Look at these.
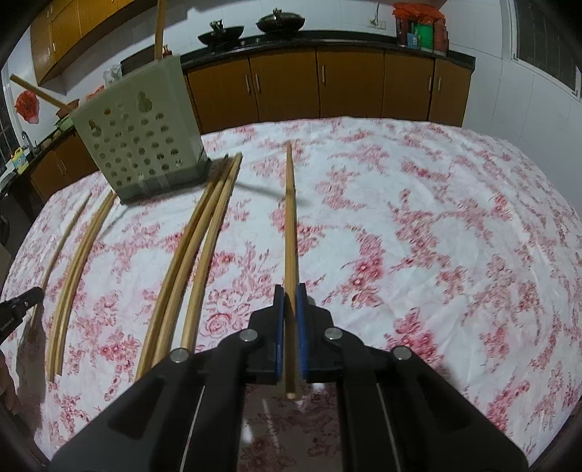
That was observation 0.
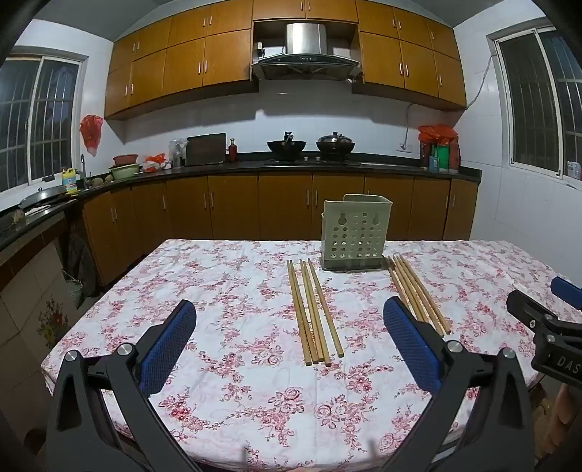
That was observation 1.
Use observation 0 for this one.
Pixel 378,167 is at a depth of twenty-two centimetres.
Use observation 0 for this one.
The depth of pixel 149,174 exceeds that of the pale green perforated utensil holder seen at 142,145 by three centimetres.
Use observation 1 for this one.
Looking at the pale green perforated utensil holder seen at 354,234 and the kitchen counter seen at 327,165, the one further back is the kitchen counter.
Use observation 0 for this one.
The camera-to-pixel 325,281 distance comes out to fourteen centimetres.
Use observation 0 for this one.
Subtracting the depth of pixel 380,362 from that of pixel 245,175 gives seventeen centimetres.
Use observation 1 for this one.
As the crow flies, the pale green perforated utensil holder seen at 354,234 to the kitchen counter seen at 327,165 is one hundred twenty-three centimetres.
